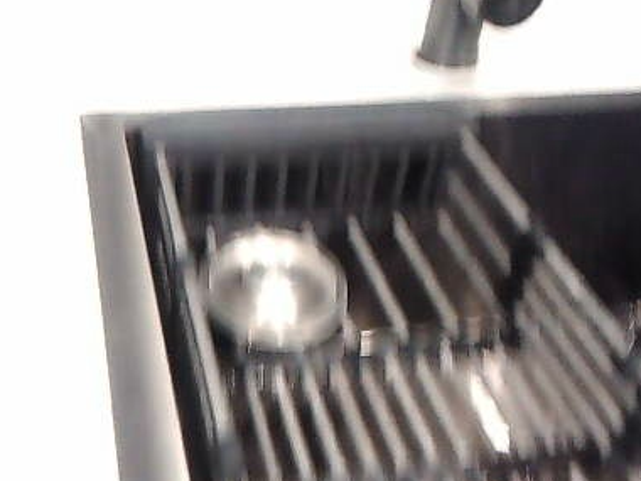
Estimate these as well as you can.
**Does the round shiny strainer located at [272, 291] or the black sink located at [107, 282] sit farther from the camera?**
The round shiny strainer

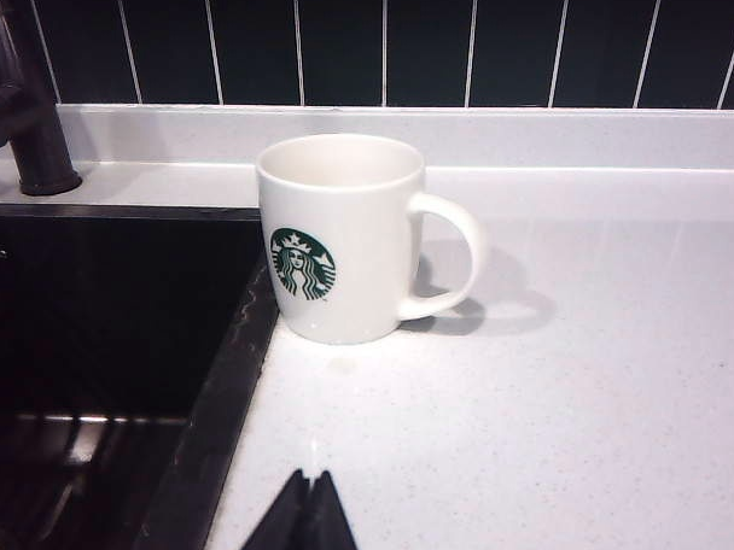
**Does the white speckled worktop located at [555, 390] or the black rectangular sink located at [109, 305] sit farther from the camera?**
The black rectangular sink

